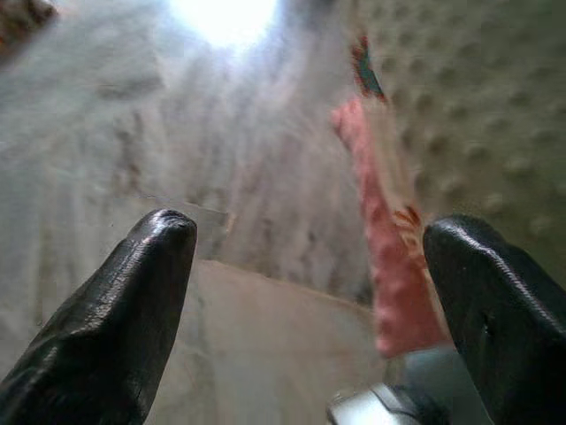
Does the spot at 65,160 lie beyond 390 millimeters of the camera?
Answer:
yes
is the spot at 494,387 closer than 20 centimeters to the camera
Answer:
yes
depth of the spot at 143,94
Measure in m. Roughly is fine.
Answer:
0.92
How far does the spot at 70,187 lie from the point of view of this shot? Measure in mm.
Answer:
829
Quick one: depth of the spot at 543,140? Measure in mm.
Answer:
147
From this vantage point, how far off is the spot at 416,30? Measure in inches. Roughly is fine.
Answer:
8
